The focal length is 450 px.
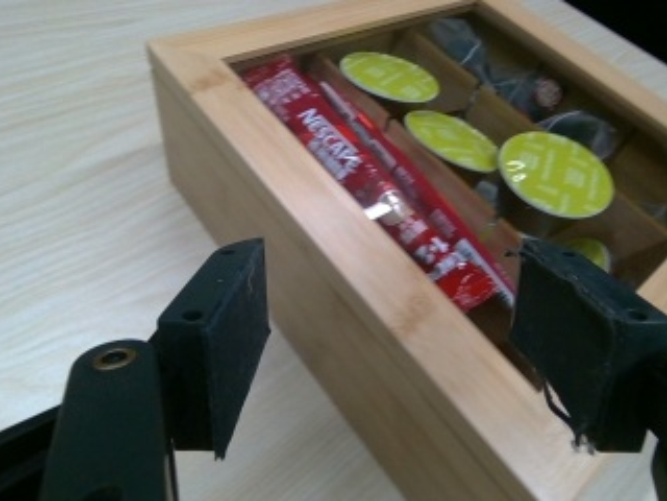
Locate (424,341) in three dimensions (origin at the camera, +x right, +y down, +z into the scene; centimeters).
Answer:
(2.8, 2.7, 13.6)

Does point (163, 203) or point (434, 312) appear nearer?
point (434, 312)

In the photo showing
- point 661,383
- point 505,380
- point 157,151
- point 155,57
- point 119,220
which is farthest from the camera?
point 157,151

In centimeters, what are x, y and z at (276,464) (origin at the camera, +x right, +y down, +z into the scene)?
(-2.4, 8.9, 19.0)

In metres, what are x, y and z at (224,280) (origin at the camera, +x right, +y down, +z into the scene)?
(-0.020, 0.005, 0.083)

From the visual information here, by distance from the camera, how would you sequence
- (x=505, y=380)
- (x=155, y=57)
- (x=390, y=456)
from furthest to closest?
(x=155, y=57)
(x=390, y=456)
(x=505, y=380)

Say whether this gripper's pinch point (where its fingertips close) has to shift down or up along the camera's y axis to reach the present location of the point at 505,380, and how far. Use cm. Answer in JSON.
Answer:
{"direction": "down", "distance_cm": 3.1}

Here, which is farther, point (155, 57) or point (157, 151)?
point (157, 151)

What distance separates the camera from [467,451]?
0.431 ft

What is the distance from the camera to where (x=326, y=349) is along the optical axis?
0.613 ft

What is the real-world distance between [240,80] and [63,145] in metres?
0.143

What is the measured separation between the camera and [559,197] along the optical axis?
7.65 inches

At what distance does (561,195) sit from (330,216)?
4.30 inches

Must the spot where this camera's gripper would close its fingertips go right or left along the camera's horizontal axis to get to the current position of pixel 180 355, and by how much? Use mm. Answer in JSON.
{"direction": "left", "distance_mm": 38}

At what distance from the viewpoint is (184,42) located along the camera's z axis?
0.207 meters

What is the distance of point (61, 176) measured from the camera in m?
0.260

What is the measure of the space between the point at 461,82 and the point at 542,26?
8.3 centimetres

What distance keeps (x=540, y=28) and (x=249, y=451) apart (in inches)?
11.65

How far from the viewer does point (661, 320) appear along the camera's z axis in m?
0.067

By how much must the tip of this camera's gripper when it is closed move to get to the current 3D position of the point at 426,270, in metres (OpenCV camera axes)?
(0.019, 0.000, 0.053)

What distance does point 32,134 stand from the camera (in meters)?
0.274

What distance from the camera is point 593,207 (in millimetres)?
194

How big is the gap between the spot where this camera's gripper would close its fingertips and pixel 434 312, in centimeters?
3.6

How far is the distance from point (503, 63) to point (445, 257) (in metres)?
0.198

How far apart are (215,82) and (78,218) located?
0.114m

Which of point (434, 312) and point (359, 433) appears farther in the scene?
point (359, 433)

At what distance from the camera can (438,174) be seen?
0.202m
